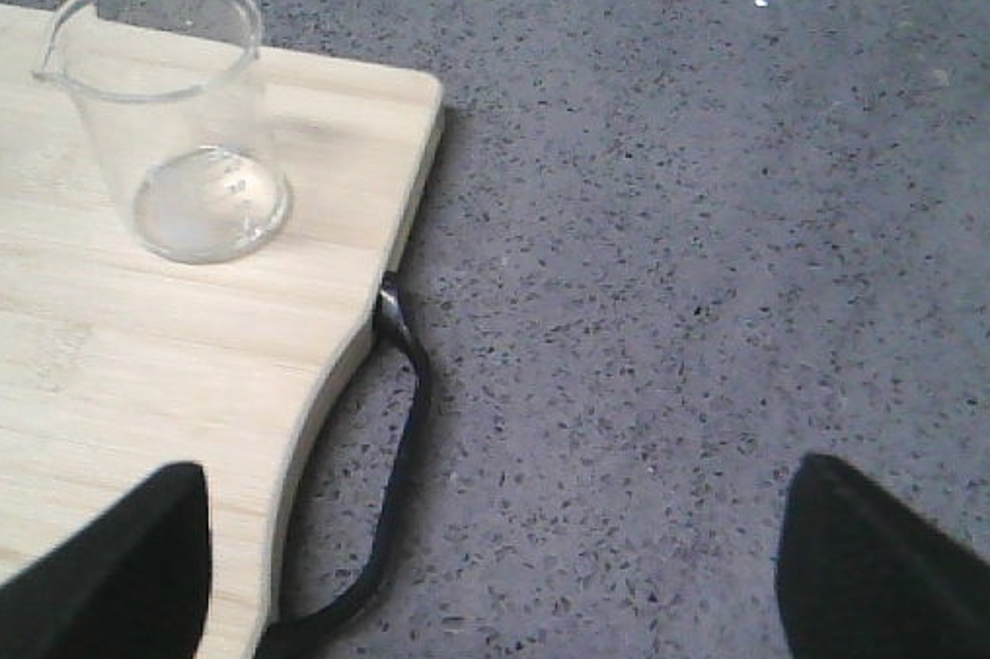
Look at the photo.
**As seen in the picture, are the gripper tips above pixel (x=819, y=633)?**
yep

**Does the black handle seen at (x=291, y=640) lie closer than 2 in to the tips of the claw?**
nope

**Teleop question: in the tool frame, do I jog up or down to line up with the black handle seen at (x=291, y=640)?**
down

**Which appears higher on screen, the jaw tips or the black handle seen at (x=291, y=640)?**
the jaw tips

